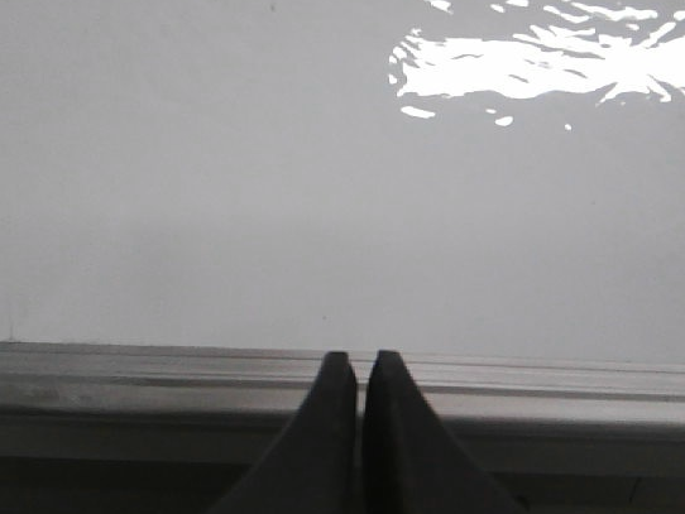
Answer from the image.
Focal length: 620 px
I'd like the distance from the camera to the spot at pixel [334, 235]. 19.7 centimeters.
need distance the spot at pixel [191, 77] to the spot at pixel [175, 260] 6.1 centimeters.
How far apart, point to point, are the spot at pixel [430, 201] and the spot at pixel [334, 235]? 3.3 centimeters.
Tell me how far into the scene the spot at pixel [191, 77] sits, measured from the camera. 20.7 centimeters.
